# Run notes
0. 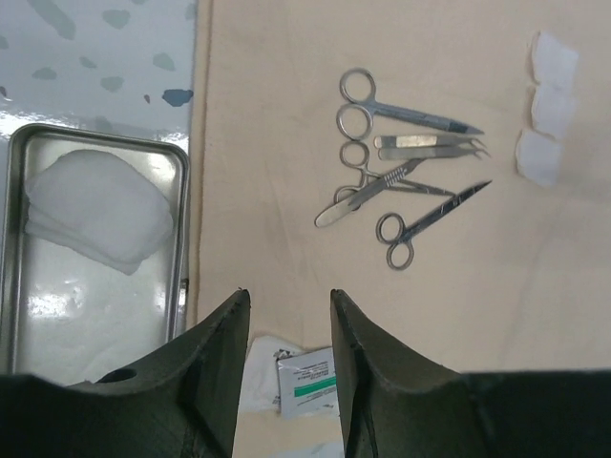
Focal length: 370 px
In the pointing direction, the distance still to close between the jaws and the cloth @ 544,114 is 26.7 centimeters.
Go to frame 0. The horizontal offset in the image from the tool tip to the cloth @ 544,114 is 25.5 centimeters right.
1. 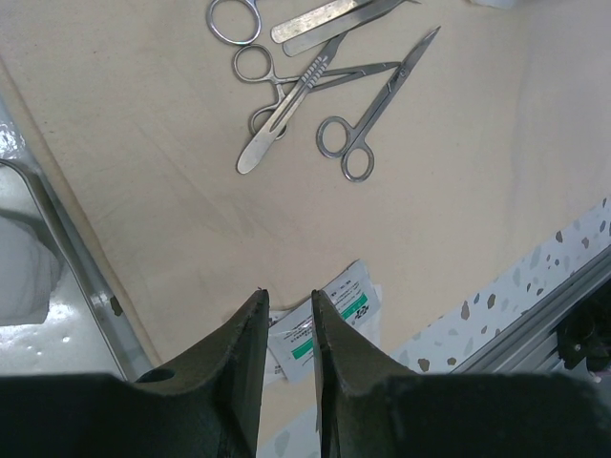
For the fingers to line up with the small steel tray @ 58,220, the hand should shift 12.2 centimeters left.
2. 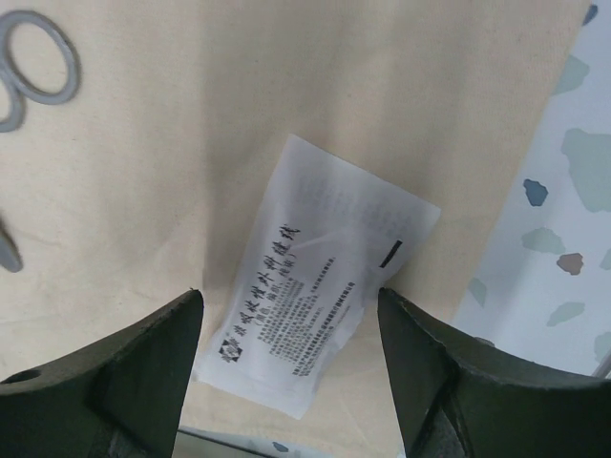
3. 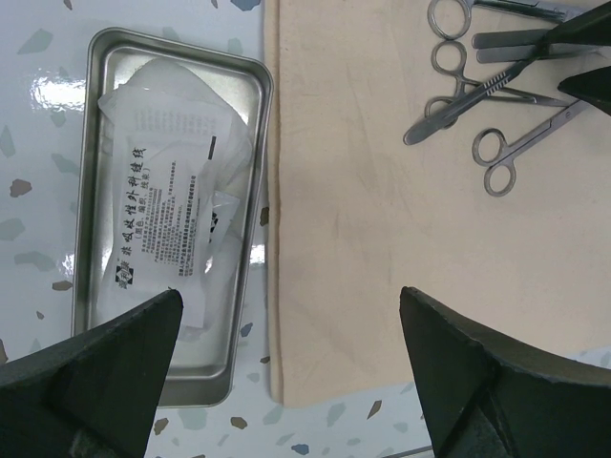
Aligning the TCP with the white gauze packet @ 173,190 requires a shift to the left.
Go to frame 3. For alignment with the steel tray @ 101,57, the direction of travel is left.
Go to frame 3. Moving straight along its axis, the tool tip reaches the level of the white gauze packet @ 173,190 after 7.1 centimeters.
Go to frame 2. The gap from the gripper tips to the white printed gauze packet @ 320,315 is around 2.0 centimeters.
